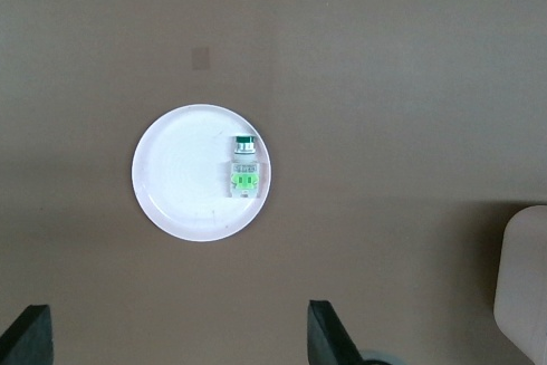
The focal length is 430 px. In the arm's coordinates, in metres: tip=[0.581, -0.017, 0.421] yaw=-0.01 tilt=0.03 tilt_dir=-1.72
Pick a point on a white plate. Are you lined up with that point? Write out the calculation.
White plate: pixel (185, 151)
Going straight down, the gripper lands at: (204, 158)
Offset right in the picture ≈ -0.024 m
Offset up in the picture ≈ 0.010 m
Picture right, in the arm's axes = (cos(yaw), sin(yaw)) = (cos(-0.01), sin(-0.01)) = (1.000, -0.010)
Picture up, in the arm's axes = (-sin(yaw), cos(yaw)) = (0.010, 1.000)
Move = offset right * picture right + offset up * picture up = -0.024 * (1.000, -0.010) + 0.010 * (0.010, 1.000) = (-0.024, 0.010) m
Goal = tip + move = (0.581, -0.017) + (-0.024, 0.010) = (0.557, -0.007) m
Distance to move = sqrt((-0.024)^2 + 0.010^2) = 0.026 m
Lined up (within 0.02 m)? 0.026 >= 0.02, so no
